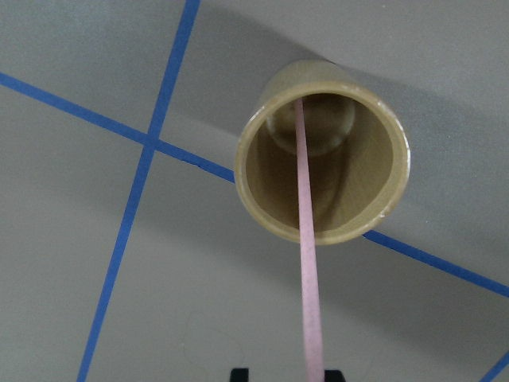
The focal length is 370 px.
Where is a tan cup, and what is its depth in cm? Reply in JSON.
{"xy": [358, 145], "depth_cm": 24.8}
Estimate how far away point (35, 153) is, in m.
0.325
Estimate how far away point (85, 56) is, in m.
0.288
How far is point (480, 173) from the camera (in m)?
0.294
